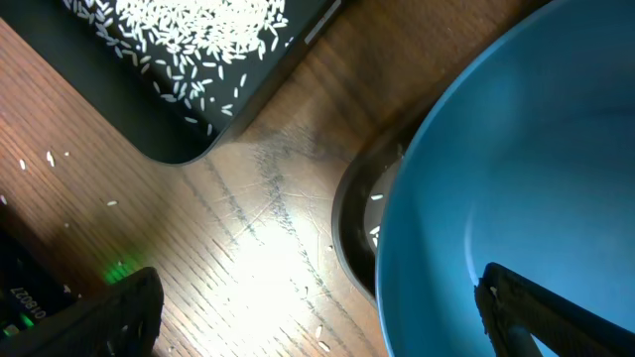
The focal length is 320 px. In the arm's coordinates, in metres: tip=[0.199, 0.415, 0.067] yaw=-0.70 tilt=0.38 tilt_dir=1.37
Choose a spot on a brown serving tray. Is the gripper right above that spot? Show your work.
Brown serving tray: at (353, 228)
Spot straight below the gripper: (339, 236)
Error right in the image ≈ 0.006 m
Error up in the image ≈ 0.002 m
Image right, in the arm's axes = (cos(yaw), sin(yaw)) = (cos(-0.70), sin(-0.70)) = (0.765, -0.644)
Image up, in the arm's axes = (-sin(yaw), cos(yaw)) = (0.644, 0.765)
Move = error right * image right + error up * image up = 0.006 * (0.765, -0.644) + 0.002 * (0.644, 0.765) = (0.006, -0.002) m
Target = tip + move = (0.199, 0.415) + (0.006, -0.002) = (0.205, 0.413) m
Length of the move = sqrt(0.006^2 + (-0.002)^2) = 0.006 m
Lined up (within 0.02 m)? 0.006 < 0.02, so yes
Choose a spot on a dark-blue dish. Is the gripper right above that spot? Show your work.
Dark-blue dish: at (516, 149)
Spot straight below the gripper: (339, 236)
Error right in the image ≈ 0.079 m
Error up in the image ≈ 0.043 m
Image right, in the arm's axes = (cos(yaw), sin(yaw)) = (cos(-0.70), sin(-0.70)) = (0.765, -0.644)
Image up, in the arm's axes = (-sin(yaw), cos(yaw)) = (0.644, 0.765)
Move = error right * image right + error up * image up = 0.079 * (0.765, -0.644) + 0.043 * (0.644, 0.765) = (0.088, -0.018) m
Target = tip + move = (0.199, 0.415) + (0.088, -0.018) = (0.287, 0.397) m
Length of the move = sqrt(0.088^2 + (-0.018)^2) = 0.090 m
Lined up (within 0.02 m)? 0.090 >= 0.02, so no
